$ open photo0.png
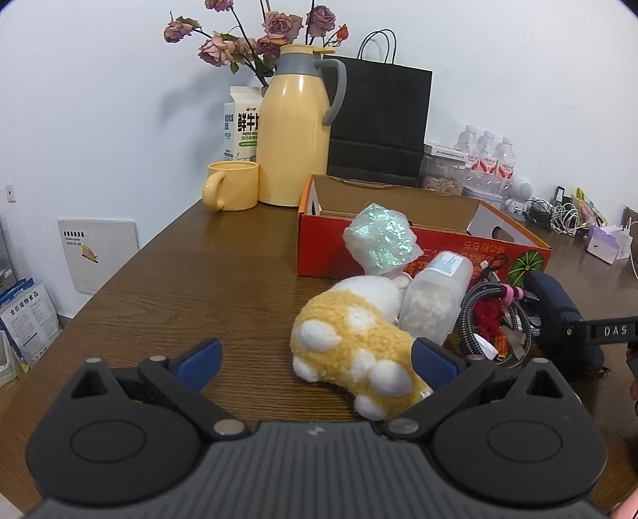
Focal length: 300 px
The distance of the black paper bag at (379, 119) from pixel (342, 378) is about 0.60 m.
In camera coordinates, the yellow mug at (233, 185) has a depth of 0.48 m.
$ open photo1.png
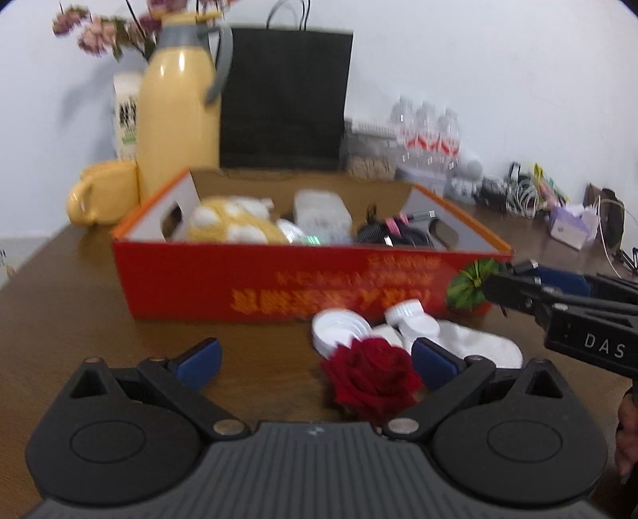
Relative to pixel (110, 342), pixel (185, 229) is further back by 0.14 m.
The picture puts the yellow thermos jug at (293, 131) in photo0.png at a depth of 0.48 m.
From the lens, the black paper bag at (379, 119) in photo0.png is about 0.60 m away.
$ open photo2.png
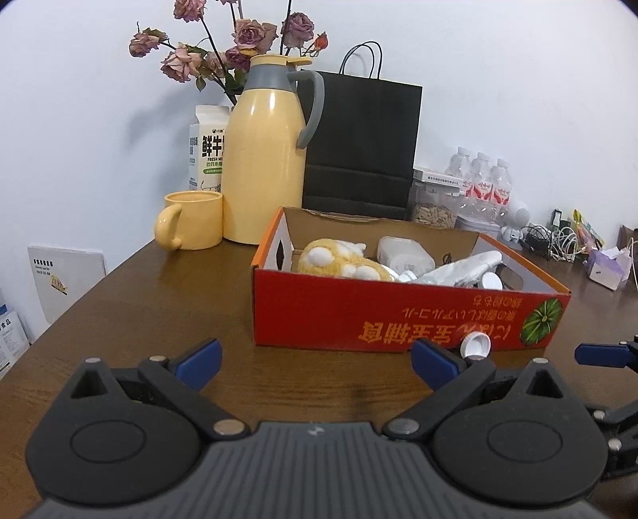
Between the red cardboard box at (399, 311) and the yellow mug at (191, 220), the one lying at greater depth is the yellow mug.
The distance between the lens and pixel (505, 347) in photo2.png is 0.25 m.
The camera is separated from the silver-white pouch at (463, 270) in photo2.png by 0.29 m.
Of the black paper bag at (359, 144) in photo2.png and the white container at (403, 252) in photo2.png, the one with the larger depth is the black paper bag.
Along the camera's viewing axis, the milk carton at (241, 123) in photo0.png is 0.54 m out.
